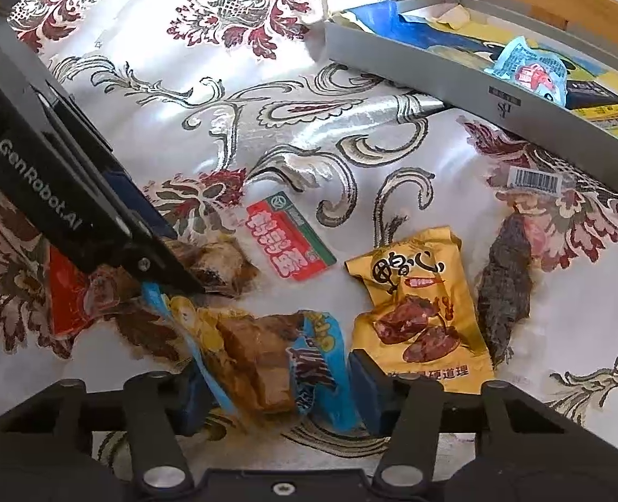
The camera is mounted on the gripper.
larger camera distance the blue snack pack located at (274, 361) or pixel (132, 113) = pixel (132, 113)
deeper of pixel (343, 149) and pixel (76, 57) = pixel (76, 57)
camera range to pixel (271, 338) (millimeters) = 138
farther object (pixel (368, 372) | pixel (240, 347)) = pixel (240, 347)
